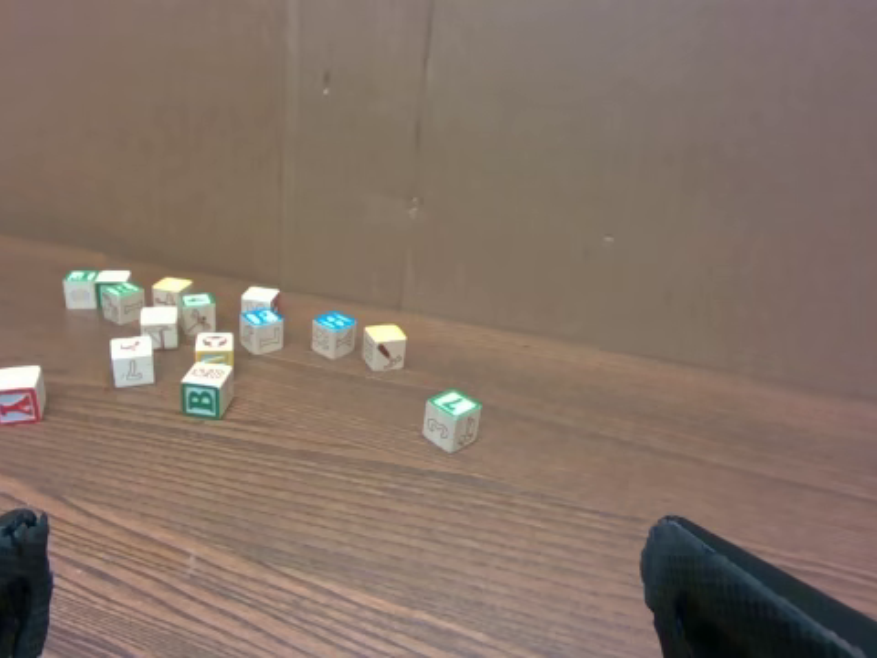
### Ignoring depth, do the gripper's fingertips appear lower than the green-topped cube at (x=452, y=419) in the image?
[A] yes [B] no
A

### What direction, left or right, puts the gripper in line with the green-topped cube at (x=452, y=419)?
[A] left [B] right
B

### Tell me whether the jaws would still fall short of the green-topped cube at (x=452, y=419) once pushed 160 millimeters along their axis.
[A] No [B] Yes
B

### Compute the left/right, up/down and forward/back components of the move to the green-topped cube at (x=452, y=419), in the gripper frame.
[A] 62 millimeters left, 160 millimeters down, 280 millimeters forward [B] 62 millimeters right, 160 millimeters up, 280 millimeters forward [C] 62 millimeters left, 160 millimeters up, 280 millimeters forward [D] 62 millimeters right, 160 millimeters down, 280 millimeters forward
D

